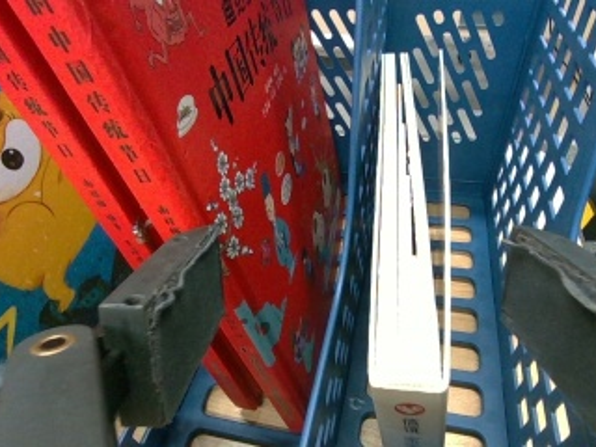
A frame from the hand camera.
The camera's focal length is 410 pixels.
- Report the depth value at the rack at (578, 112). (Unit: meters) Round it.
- approx. 0.15 meters
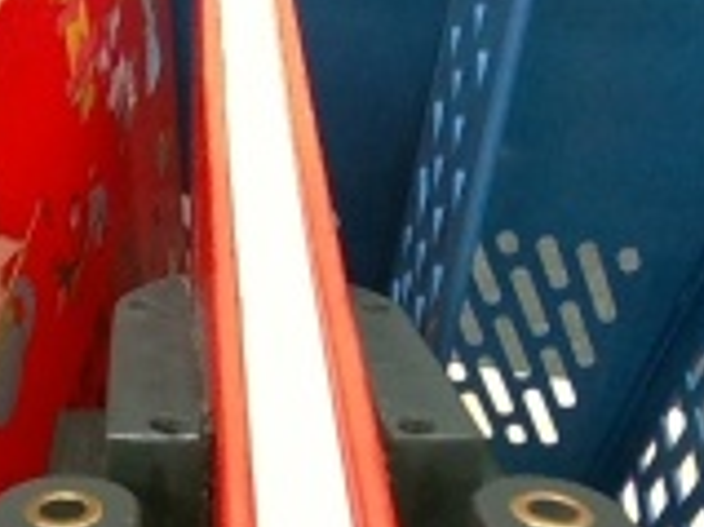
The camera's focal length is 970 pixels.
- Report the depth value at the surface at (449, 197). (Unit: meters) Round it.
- approx. 0.18 meters
